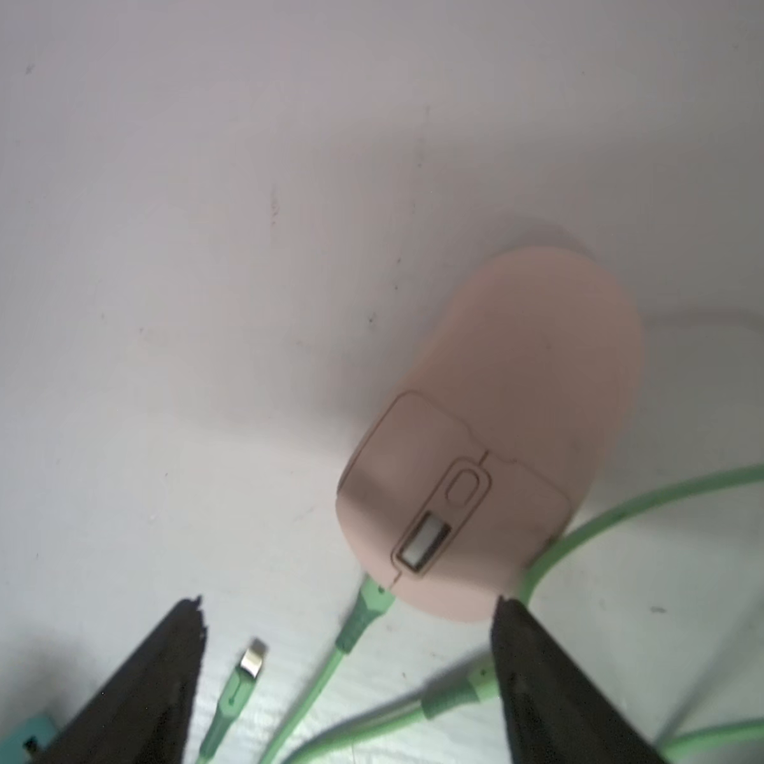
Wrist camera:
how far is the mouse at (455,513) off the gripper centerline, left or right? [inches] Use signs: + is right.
1.0

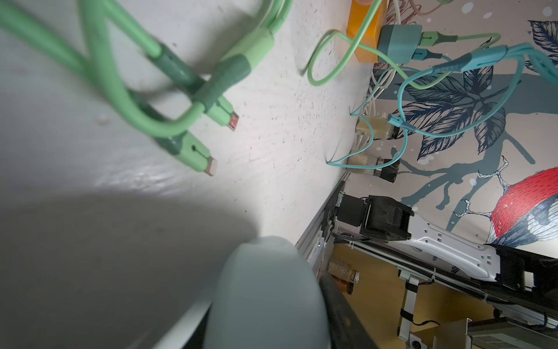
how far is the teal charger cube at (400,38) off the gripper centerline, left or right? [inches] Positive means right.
6.1

